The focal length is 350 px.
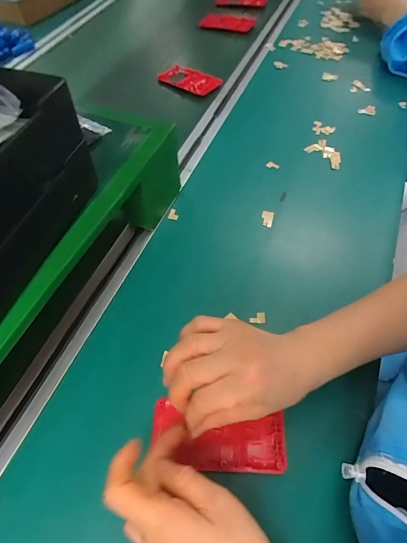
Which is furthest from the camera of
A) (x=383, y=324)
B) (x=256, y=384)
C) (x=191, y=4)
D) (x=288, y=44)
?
(x=191, y=4)

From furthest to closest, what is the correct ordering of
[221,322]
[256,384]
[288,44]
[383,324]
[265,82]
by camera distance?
[288,44] > [265,82] > [383,324] > [221,322] > [256,384]

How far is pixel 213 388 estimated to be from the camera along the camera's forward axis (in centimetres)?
25.4

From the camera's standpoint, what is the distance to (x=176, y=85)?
66.8cm

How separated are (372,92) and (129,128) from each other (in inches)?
18.81

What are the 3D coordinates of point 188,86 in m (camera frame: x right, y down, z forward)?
(-0.027, -0.346, 0.662)

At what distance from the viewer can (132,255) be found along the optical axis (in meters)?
0.498

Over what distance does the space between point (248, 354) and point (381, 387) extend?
23.2 centimetres

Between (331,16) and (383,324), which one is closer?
(383,324)

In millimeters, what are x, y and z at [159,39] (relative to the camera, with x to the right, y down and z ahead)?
(-143, -758, 1154)

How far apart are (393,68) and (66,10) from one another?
2.670 feet

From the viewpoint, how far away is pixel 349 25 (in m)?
0.798

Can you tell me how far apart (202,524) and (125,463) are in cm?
6.2

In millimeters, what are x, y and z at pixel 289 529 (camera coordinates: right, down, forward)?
(76, 226, 309)

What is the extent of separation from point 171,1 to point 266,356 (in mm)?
1155

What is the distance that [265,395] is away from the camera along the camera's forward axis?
256mm

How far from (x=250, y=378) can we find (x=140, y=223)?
0.286m

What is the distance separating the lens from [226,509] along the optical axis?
22.4 centimetres

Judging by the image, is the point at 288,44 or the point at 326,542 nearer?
the point at 326,542

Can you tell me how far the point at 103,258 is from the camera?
48.4 cm

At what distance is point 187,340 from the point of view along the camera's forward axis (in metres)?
0.267

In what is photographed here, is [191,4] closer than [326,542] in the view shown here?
No

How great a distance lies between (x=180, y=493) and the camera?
23.3 cm
